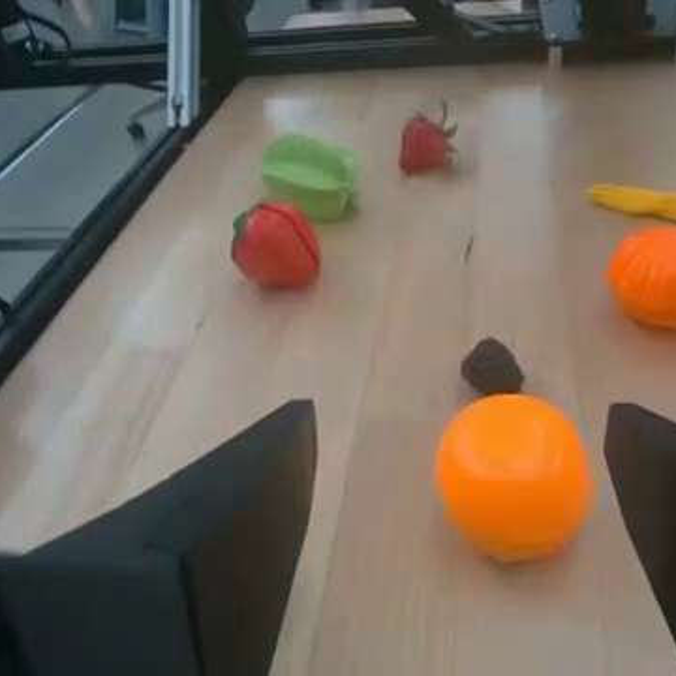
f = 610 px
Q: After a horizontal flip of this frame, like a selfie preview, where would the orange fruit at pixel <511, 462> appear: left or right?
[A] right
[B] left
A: B
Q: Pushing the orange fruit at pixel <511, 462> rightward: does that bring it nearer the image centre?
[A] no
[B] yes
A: A
